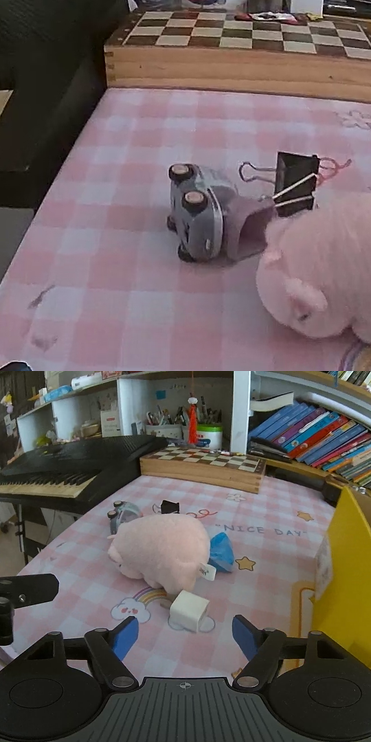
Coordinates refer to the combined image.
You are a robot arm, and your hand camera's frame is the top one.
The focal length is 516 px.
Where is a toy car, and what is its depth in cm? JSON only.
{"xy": [201, 218], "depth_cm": 28.5}
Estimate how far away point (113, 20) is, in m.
0.535
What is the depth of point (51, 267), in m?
0.303
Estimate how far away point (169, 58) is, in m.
0.471
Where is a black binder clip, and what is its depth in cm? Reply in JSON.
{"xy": [294, 183], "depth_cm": 32.5}
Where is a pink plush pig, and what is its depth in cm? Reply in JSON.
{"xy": [365, 261], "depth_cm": 22.6}
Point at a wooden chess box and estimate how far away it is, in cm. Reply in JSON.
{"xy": [248, 51], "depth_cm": 45.8}
